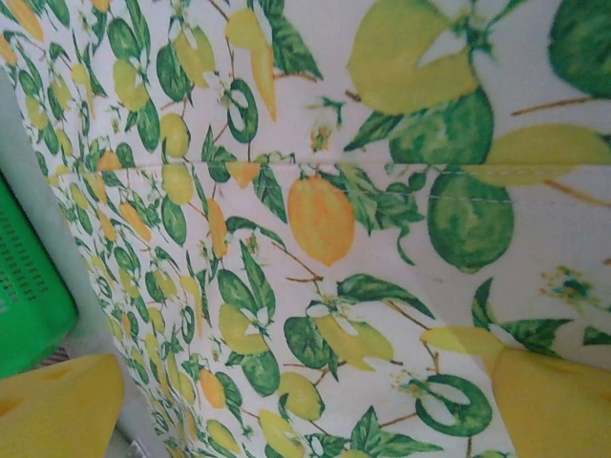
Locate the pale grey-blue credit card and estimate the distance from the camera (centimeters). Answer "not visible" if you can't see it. not visible
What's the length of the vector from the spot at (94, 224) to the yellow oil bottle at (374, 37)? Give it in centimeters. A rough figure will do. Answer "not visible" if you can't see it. not visible
